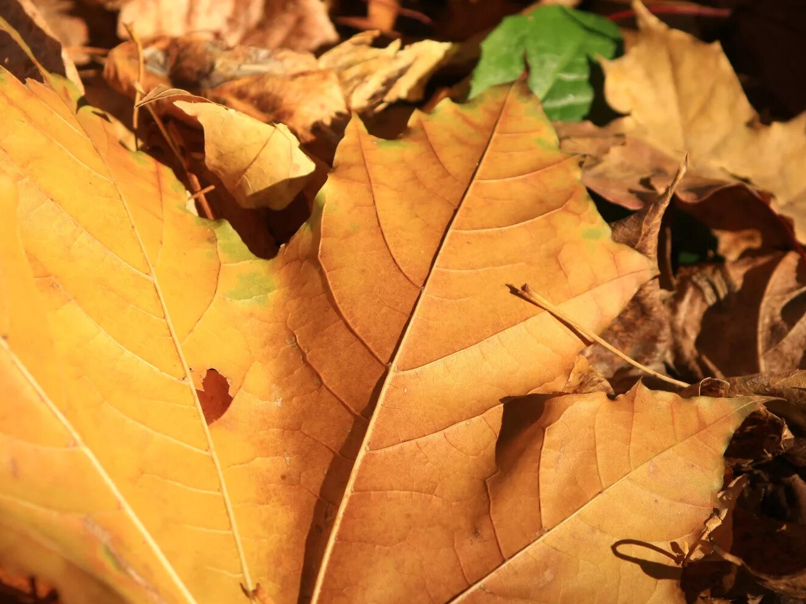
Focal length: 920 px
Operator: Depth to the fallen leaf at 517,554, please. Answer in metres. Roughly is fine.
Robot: Roughly 0.15 m
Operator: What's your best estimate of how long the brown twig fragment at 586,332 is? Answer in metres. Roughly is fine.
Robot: Roughly 0.03 m
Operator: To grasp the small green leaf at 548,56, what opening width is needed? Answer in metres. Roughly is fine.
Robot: Roughly 0.04 m
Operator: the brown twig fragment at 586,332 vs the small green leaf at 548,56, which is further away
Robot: The small green leaf
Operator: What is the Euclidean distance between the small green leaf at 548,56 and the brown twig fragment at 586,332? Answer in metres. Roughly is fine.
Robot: Roughly 0.11 m
